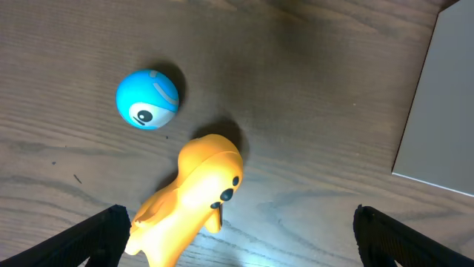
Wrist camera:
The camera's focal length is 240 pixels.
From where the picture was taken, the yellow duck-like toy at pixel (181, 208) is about 209 mm away.
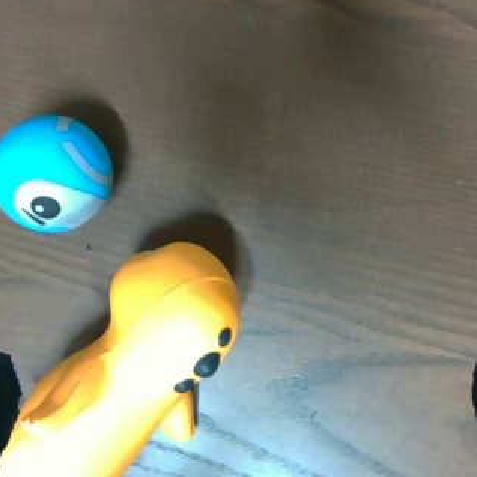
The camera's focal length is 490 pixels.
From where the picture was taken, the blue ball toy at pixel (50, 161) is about 223 mm away.
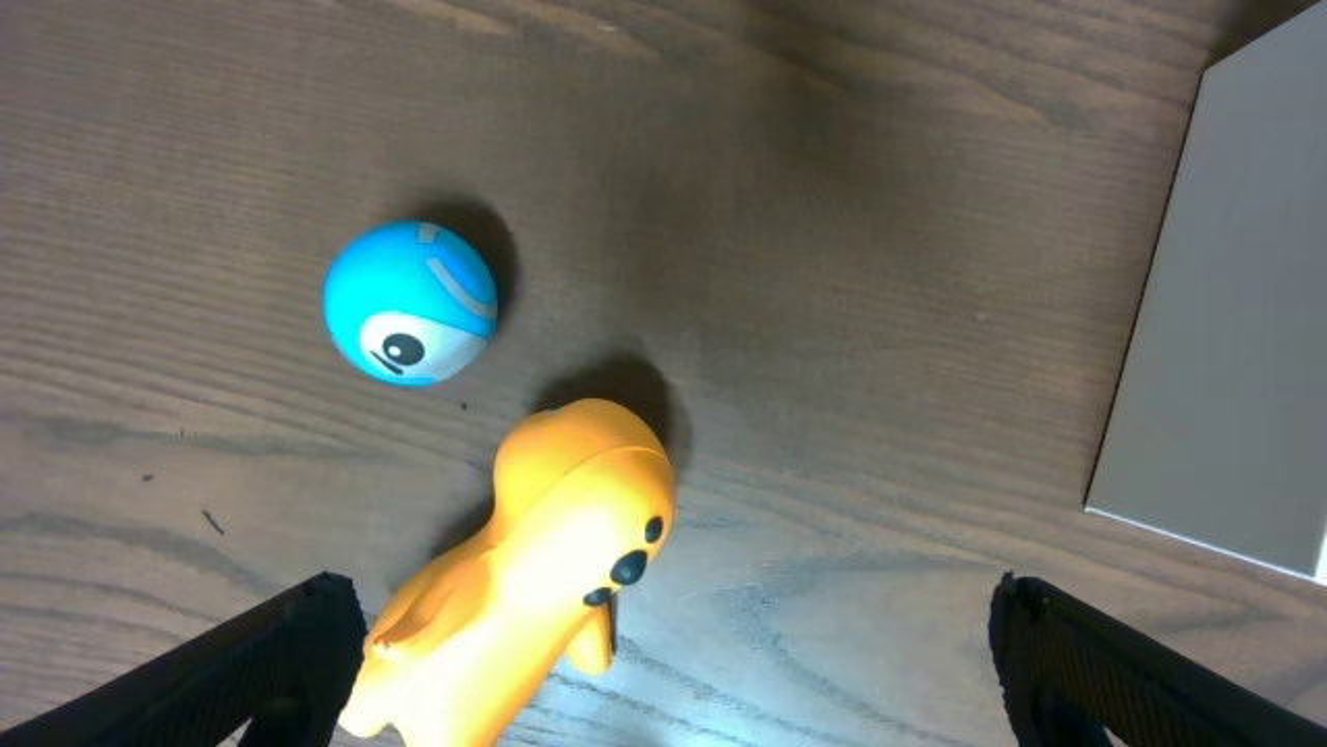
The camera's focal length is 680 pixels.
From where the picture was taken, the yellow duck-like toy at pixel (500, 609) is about 210 mm away.
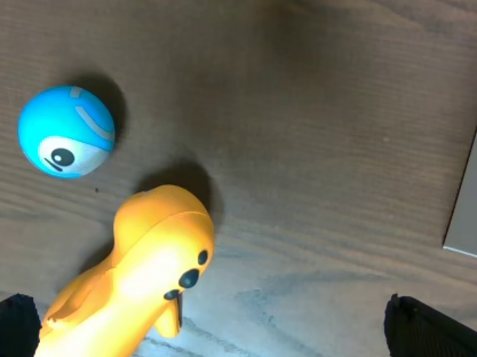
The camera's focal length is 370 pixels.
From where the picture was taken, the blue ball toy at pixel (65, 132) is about 216 mm away.
